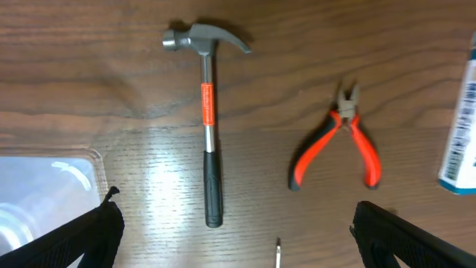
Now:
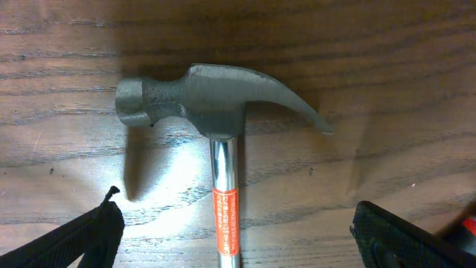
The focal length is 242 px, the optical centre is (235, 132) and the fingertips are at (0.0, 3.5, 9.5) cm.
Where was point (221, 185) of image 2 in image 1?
[205, 80]
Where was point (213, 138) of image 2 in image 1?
[201, 55]
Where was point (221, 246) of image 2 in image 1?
[205, 119]
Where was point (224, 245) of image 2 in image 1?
[207, 117]
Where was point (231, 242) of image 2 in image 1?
[210, 116]
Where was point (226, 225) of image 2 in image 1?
[207, 104]
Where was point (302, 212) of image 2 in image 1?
[248, 109]
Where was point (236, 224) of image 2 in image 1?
[213, 106]
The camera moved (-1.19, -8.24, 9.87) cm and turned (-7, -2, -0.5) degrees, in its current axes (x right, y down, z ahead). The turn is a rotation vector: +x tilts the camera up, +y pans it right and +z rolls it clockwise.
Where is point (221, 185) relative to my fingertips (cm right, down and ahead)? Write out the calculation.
In image 1: (205, 80)
Lens distortion: small
With the camera's turn undone = (205, 80) rotated by (7, 2, 0.5) degrees = (213, 48)
Disparity in y = 48 − 185 = -137 px
Pixels from centre = 48 − 132 = -84 px
Depth = (focal length × move down − pixels from centre × move ahead) / disparity = (242 × (-8.24) − (-84) × 9.87) / (-137) = (-1994.08 − (-829.08)) / (-137) = -1165 / (-137) = 8.5 cm
Right of the camera = (x − centre x) × depth / focal length = (221 − 235) × 8.5 / 242 = -0.5 cm
Down from the camera = (y − centre y) × depth / focal length = (185 − 132) × 8.5 / 242 = 1.9 cm
From the fingertips = (right, down, depth) − fingertips = (-0.5, 1.9, 8.5) − (0.0, 3.5, 9.5) = (-0.5, -1.6, -1.0) cm
Would closing now pinch that exact spot? no
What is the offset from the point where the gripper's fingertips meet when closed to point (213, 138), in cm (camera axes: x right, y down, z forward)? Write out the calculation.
In image 1: (201, 55)
Lens distortion: small
With the camera's turn undone = (201, 55) rotated by (7, 2, 0.5) degrees = (209, 21)
Disparity in y = 21 − 138 = -117 px
Pixels from centre = 21 − 132 = -111 px
Depth = (focal length × move down − pixels from centre × move ahead) / disparity = (242 × (-8.24) − (-111) × 9.87) / (-117) = (-1994.08 − (-1095.57)) / (-117) = -898.51 / (-117) = 7.7 cm
Right of the camera = (x − centre x) × depth / focal length = (213 − 235) × 7.7 / 242 = -0.7 cm
Down from the camera = (y − centre y) × depth / focal length = (138 − 132) × 7.7 / 242 = 0.2 cm
From the fingertips = (right, down, depth) − fingertips = (-0.7, 0.2, 7.7) − (0.0, 3.5, 9.5) = (-0.7, -3.3, -1.8) cm
Would closing now pinch that exact spot? no
